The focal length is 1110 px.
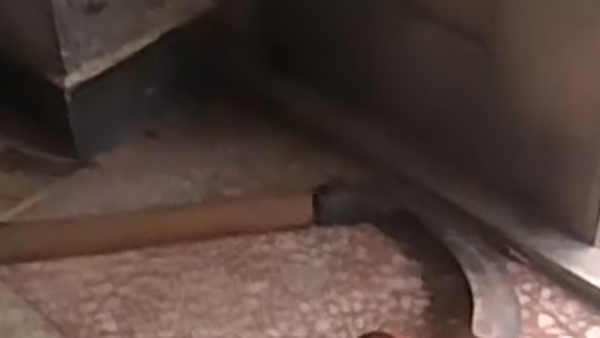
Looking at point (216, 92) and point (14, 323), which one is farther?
point (216, 92)

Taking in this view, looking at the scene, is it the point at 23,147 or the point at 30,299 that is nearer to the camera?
the point at 30,299

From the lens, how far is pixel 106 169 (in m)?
1.16

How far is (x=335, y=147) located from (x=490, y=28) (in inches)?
8.20

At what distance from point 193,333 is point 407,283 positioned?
0.650 ft

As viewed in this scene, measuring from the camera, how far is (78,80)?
1.12 m

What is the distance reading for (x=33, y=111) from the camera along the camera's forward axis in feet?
3.82

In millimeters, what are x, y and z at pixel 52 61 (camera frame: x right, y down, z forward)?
(-250, -109, 1106)

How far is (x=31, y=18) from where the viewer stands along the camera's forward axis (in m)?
1.11

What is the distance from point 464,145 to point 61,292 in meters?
0.44

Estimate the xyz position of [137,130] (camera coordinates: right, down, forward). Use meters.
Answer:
(-0.183, -0.043, 1.236)

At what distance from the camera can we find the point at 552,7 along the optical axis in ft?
3.15

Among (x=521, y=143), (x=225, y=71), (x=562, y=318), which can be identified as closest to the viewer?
(x=562, y=318)

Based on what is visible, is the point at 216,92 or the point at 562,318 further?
the point at 216,92

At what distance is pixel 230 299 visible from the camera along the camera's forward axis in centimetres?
100.4

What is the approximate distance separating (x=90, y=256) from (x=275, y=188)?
0.651 feet

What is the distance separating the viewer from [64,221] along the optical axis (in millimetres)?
1090

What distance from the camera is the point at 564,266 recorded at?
1.02m

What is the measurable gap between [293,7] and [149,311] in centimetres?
40.2

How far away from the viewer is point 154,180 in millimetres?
1148

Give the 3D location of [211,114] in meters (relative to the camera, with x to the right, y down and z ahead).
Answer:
(-0.103, -0.063, 1.279)

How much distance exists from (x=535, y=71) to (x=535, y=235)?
5.90 inches

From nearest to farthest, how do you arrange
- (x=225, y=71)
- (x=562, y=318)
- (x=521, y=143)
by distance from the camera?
(x=562, y=318)
(x=521, y=143)
(x=225, y=71)
